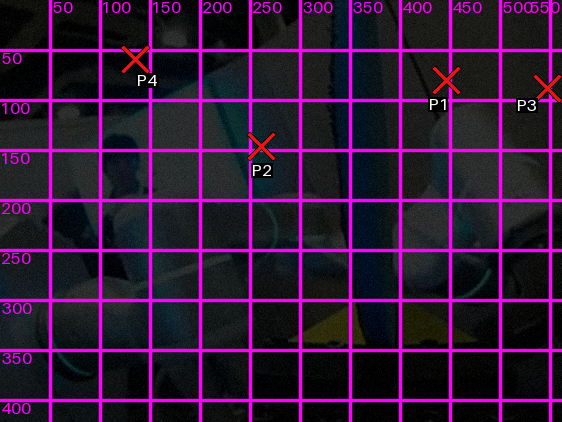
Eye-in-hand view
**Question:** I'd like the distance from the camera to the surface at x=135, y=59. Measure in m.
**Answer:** 5.08

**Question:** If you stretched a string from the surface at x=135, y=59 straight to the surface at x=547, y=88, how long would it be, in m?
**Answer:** 5.03

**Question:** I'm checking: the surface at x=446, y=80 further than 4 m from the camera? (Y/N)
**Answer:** N

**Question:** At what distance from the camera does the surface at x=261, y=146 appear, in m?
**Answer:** 2.13

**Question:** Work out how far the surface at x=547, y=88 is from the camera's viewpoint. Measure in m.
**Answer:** 1.55

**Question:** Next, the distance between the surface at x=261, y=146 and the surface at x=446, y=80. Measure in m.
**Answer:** 1.01

